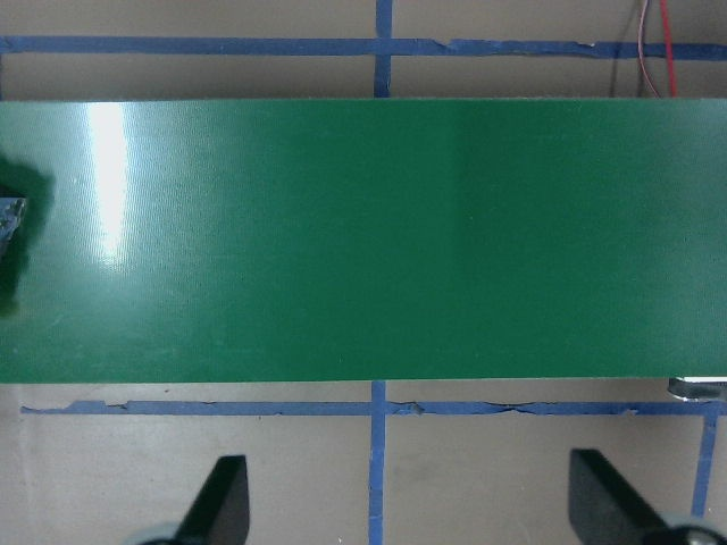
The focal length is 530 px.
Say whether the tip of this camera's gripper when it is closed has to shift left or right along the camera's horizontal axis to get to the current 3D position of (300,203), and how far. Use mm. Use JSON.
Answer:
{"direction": "left", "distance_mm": 46}

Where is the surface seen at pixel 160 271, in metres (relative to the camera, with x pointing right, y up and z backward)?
(-0.110, 0.000, -0.284)

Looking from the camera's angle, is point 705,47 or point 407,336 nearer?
point 407,336

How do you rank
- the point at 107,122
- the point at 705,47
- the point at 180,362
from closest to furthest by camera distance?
the point at 107,122 → the point at 180,362 → the point at 705,47

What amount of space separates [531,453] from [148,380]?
26.6cm

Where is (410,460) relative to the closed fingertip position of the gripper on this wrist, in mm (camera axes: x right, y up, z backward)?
(21, -79, -223)

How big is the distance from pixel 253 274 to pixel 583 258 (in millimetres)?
177

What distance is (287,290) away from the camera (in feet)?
0.937

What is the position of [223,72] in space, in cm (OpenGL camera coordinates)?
(-8.9, 12.6, -33.1)

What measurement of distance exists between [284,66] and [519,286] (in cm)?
19.7

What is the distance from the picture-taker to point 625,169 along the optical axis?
27.7cm

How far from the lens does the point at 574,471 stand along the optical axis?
14.1 centimetres

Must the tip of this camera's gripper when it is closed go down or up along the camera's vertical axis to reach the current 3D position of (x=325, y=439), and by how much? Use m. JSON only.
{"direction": "down", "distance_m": 0.063}

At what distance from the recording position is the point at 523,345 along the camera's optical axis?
291mm

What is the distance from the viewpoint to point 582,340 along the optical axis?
0.290 metres

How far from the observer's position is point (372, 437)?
379mm

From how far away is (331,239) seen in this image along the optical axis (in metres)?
0.282

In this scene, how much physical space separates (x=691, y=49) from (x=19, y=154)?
397 mm

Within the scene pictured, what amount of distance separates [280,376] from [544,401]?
7.73 inches

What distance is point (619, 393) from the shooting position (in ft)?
1.228

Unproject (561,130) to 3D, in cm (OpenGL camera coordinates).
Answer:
(10.1, 7.4, -27.3)

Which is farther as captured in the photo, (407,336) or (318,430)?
(318,430)

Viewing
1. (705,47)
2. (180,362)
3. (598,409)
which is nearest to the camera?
(180,362)

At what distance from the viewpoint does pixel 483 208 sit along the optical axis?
0.917ft

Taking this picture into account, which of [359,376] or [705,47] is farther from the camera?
[705,47]

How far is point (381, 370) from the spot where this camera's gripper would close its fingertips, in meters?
0.132

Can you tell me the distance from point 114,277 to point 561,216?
24.2 cm
